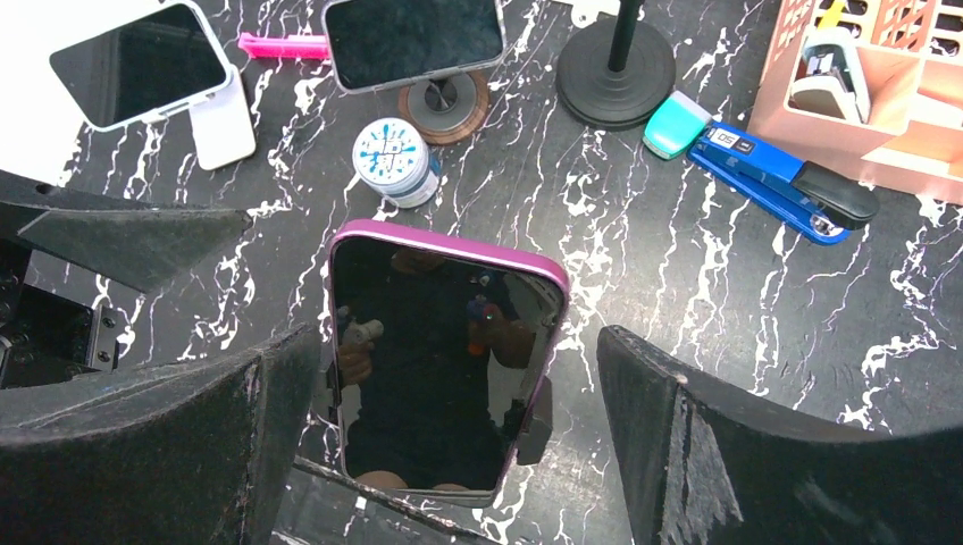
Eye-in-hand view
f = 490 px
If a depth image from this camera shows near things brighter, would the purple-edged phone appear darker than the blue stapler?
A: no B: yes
A
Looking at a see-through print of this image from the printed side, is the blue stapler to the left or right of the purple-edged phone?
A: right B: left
A
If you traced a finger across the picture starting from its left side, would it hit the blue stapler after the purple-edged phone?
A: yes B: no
A
